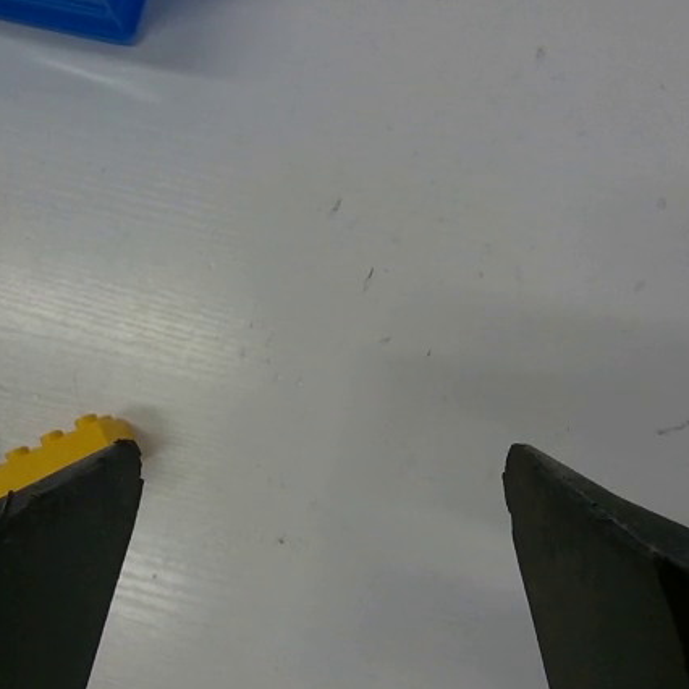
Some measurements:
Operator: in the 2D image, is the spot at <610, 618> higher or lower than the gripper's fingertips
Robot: The spot at <610, 618> is lower in the 2D image.
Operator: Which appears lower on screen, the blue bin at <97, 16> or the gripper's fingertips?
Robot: In the image, the gripper's fingertips appear lower than the blue bin at <97, 16>.
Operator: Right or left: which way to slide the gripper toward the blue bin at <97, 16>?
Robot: I'd say left.
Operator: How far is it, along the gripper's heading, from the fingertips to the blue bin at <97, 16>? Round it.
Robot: 23cm more.
